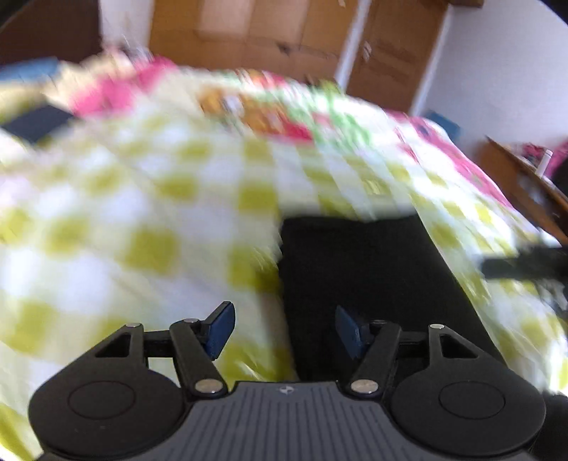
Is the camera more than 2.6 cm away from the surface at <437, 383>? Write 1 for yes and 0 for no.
1
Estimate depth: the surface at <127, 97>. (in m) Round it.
0.52
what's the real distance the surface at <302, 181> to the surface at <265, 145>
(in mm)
166
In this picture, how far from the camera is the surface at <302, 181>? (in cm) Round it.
40
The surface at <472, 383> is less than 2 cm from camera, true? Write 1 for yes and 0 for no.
0
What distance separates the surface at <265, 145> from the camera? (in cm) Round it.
51
